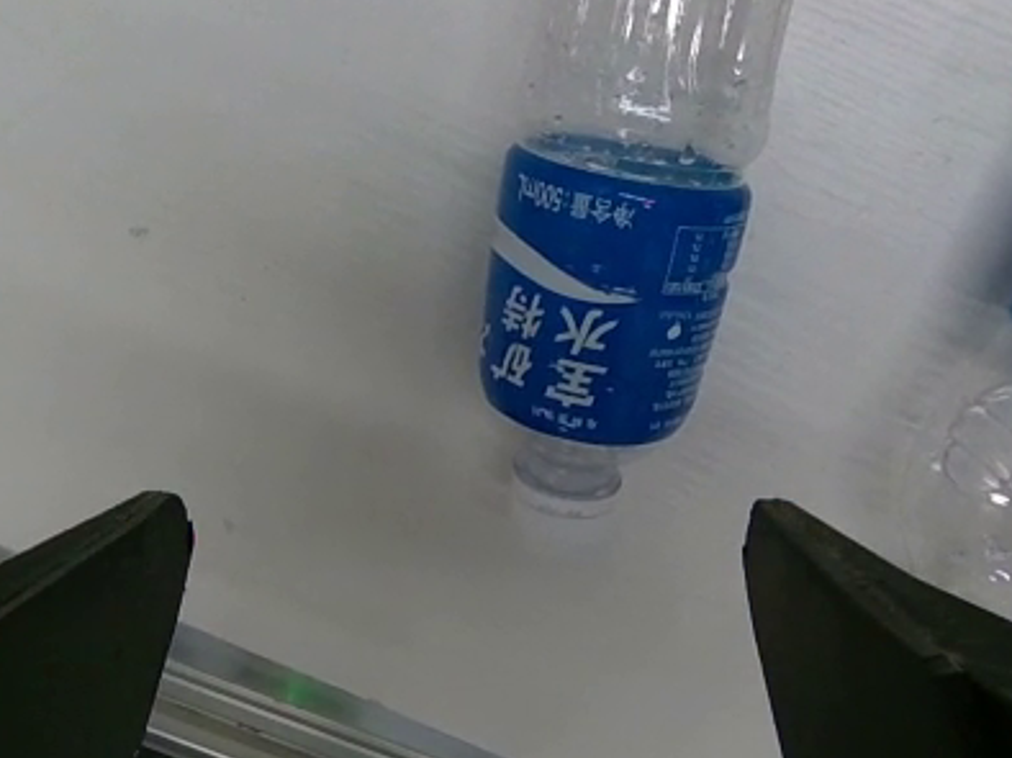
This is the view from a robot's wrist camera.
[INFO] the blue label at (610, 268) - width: 6.0 centimetres
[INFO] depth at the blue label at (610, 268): 24.2 centimetres
